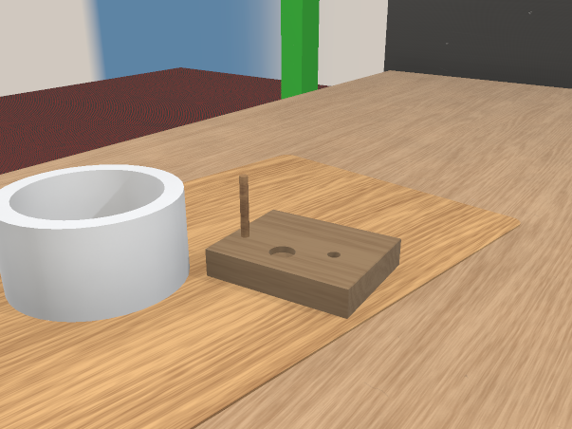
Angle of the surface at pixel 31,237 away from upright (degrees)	0°
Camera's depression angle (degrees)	22°
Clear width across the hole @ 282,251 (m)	0.014 m
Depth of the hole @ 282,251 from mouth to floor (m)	0.004 m
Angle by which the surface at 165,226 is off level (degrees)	90°
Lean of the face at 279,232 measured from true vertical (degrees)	90°
